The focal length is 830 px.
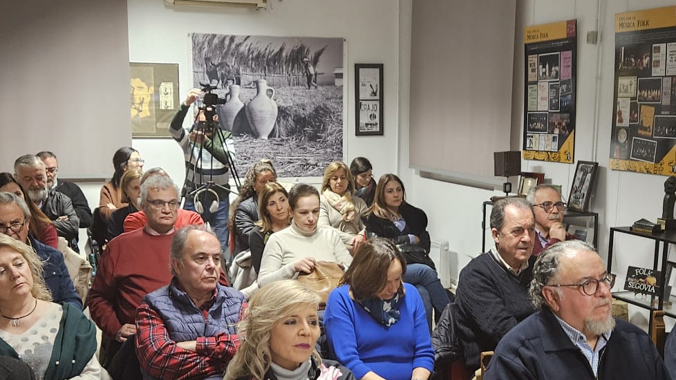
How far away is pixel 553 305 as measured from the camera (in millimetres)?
2602

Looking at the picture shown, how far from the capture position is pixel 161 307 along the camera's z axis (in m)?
3.13

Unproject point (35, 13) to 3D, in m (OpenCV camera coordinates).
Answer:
(-2.85, -1.65, 8.06)

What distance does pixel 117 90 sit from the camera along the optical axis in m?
8.35

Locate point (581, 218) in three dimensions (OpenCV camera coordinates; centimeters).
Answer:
(190, 23, 636)

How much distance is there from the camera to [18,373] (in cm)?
230

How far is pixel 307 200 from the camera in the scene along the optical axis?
15.8 ft

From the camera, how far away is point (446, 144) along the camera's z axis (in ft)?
28.0

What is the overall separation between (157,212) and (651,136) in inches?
138

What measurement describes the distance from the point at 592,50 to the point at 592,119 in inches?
21.0

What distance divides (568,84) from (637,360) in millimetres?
4477

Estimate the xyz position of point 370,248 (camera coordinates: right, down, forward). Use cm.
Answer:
(14, 25, 346)

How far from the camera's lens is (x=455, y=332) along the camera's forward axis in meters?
3.67

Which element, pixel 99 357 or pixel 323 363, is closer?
pixel 323 363

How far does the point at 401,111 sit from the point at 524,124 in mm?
2352

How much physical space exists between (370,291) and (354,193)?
458 cm

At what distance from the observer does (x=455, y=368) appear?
3.69m

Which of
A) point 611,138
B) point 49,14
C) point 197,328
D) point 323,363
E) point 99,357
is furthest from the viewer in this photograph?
point 49,14

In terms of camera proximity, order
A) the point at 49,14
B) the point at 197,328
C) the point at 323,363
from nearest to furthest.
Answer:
the point at 323,363 → the point at 197,328 → the point at 49,14

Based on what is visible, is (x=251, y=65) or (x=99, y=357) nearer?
(x=99, y=357)

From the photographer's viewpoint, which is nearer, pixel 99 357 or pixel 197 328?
pixel 197 328

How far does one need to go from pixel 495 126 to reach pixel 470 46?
915mm

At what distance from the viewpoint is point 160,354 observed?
2950mm
